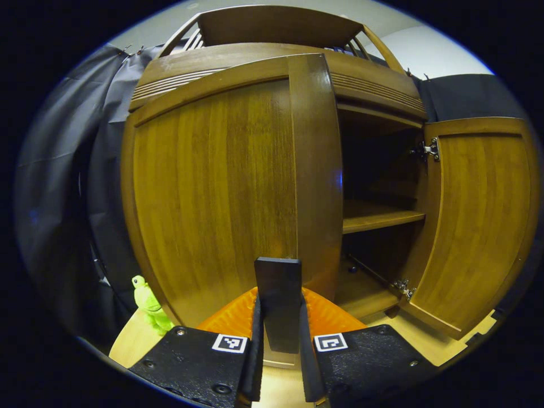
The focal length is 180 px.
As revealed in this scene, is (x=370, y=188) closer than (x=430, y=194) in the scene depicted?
No

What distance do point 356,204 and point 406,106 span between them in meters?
0.319

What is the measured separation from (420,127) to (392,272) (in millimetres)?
417

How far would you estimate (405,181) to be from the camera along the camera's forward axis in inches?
13.14

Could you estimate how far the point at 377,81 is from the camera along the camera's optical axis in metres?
0.204

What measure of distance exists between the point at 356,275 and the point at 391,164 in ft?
1.309

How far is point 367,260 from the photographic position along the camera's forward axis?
518mm

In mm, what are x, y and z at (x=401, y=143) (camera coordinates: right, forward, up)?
(301, 324, 164)

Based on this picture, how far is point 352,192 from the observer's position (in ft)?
1.942

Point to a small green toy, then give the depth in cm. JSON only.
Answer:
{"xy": [149, 303], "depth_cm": 30.7}

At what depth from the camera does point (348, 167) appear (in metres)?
0.590

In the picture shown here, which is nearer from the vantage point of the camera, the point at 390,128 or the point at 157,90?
the point at 157,90

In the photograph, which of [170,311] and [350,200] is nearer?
[170,311]

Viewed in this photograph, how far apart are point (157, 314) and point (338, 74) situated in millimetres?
683

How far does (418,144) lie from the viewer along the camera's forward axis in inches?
10.54

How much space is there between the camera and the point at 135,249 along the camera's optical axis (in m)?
0.209

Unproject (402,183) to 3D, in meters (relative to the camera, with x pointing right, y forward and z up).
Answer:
(0.307, 0.345, 0.055)

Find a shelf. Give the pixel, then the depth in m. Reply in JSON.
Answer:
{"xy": [379, 219], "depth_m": 0.282}

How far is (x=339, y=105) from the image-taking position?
8.52 inches

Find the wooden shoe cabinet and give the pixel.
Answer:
(280, 62)
